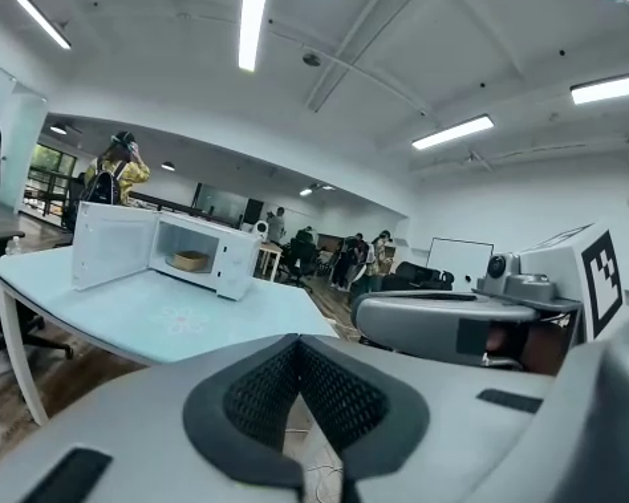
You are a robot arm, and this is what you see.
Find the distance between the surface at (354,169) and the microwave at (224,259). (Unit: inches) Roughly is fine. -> around 137 inches
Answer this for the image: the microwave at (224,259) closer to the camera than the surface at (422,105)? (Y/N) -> Y
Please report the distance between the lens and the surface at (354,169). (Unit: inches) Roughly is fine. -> around 142 inches
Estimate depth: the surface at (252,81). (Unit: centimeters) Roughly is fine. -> around 265 centimeters
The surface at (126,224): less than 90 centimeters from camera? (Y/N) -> Y
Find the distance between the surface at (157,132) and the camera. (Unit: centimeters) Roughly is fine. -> around 248 centimeters
